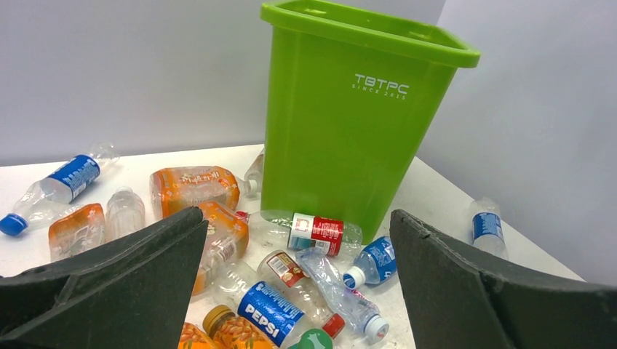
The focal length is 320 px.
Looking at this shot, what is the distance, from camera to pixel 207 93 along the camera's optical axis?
72.5 centimetres

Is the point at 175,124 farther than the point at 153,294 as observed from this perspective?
Yes

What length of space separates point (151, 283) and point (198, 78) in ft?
2.225

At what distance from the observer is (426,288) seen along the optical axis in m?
0.102

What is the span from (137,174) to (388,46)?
56.1cm

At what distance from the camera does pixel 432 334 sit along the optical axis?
97 millimetres

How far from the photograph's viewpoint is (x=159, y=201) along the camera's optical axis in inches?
20.86

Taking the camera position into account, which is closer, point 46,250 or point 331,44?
point 331,44

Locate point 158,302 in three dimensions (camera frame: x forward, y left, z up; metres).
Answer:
(0.104, 0.049, -0.041)

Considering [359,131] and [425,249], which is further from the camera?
[359,131]

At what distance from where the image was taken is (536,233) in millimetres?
763

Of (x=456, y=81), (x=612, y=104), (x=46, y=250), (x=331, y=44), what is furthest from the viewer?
(x=456, y=81)

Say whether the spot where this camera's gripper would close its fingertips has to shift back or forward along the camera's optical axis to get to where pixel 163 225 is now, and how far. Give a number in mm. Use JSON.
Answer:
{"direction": "back", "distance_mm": 35}

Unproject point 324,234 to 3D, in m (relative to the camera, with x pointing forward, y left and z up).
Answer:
(0.541, -0.030, -0.096)

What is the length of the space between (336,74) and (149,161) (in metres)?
0.495

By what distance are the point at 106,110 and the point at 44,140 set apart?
13.0 centimetres

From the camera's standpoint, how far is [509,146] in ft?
2.604

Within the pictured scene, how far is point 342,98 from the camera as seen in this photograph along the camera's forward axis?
0.452 meters

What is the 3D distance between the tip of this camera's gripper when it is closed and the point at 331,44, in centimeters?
32.6

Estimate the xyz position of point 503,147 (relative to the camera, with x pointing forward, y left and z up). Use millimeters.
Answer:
(806, -509, 79)

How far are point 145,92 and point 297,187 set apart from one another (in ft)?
1.291

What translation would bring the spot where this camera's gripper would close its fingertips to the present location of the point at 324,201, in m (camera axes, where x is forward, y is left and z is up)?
(0.419, -0.036, -0.025)

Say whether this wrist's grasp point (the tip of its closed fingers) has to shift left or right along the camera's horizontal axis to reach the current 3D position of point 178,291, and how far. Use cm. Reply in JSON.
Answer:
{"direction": "left", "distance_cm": 4.4}

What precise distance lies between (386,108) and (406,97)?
31 mm

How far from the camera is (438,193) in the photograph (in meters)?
0.825

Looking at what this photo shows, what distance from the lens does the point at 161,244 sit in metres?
0.106

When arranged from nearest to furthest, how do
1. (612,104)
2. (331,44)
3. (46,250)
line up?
(331,44) < (46,250) < (612,104)
